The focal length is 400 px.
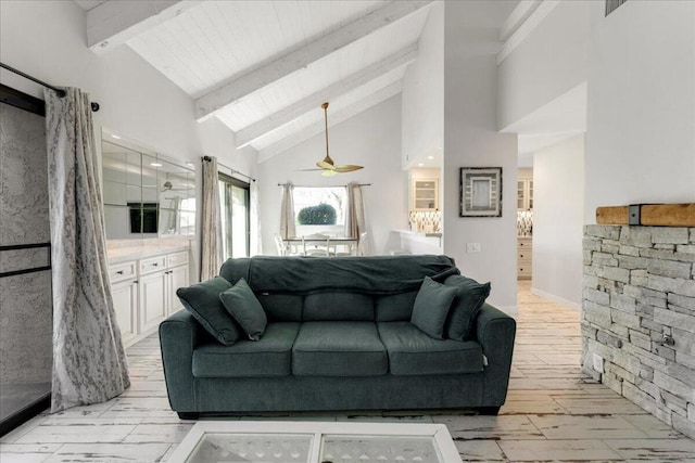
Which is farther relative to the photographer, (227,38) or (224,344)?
(227,38)

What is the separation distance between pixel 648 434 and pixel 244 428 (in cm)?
225

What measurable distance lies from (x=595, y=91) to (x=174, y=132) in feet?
13.4

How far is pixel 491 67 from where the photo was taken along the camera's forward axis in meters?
4.95

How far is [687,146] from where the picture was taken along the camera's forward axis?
2234 millimetres

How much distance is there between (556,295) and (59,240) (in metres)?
5.92

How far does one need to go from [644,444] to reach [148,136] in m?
4.51

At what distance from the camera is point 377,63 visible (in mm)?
6711

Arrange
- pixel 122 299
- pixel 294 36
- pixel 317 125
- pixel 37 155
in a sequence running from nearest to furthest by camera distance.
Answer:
pixel 37 155 → pixel 122 299 → pixel 294 36 → pixel 317 125

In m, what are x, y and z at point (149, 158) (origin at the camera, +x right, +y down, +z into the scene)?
(-2.00, -0.73, 4.02)

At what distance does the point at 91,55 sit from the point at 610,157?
13.0ft

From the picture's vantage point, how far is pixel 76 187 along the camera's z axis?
2641 mm

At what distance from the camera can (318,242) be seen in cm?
732

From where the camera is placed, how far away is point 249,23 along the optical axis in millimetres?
3941

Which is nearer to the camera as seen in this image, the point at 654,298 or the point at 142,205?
the point at 654,298

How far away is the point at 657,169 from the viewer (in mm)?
2453

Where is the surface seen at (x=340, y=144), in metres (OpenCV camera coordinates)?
(-0.16, -1.94, 8.88)

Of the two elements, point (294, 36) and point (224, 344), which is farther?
point (294, 36)

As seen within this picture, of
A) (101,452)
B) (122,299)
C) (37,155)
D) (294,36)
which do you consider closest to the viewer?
(101,452)

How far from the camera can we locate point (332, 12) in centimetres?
444

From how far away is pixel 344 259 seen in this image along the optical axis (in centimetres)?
324

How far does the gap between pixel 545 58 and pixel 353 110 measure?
16.8ft

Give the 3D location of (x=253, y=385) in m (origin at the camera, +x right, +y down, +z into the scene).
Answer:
(-0.56, 0.92, 2.38)
